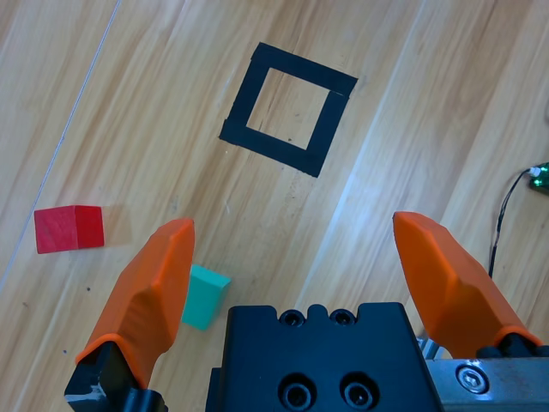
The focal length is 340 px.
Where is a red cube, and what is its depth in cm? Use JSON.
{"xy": [67, 227], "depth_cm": 30.0}
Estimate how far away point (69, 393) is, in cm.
6.9
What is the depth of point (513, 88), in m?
0.304
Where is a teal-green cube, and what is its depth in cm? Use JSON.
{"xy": [208, 287], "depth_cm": 28.2}
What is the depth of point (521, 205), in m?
0.299
